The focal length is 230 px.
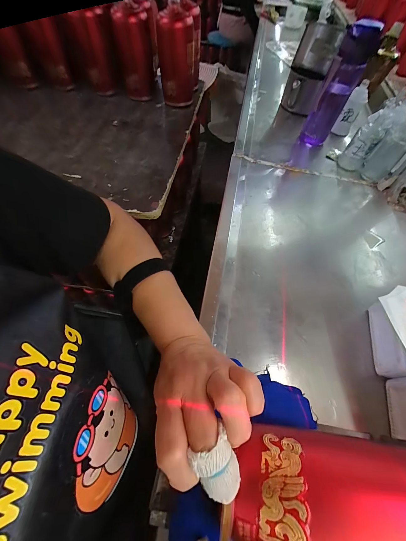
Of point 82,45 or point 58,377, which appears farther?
point 82,45

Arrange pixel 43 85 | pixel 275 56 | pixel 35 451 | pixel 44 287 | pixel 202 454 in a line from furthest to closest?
pixel 275 56
pixel 43 85
pixel 44 287
pixel 35 451
pixel 202 454

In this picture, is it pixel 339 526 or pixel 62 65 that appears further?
pixel 62 65

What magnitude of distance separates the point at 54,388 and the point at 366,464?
0.248 meters

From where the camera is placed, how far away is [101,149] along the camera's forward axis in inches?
19.06

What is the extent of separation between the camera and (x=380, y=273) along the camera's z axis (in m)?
0.407

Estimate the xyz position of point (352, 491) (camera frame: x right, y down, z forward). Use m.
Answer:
(0.106, 0.157, 0.160)

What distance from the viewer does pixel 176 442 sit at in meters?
0.146

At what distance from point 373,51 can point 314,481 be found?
2.364 feet

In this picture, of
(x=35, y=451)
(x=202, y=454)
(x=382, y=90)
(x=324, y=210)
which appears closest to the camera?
(x=202, y=454)

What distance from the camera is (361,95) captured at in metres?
0.574

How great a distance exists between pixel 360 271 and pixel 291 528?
381mm

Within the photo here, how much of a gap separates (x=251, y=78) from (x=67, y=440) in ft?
3.636

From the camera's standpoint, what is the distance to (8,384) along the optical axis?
0.153 metres

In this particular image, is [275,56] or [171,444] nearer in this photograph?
[171,444]

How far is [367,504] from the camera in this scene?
0.155 m

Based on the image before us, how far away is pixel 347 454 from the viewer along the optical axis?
0.176m

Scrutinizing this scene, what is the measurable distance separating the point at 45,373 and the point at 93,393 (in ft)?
0.184

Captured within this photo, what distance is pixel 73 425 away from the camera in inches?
7.62

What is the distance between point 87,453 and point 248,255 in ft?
1.090

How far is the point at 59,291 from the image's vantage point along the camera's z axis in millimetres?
221

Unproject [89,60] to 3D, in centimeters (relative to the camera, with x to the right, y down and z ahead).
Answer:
(-27.6, -51.2, 55.1)

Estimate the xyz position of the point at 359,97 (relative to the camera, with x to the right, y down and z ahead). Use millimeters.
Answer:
(398, -441, 576)
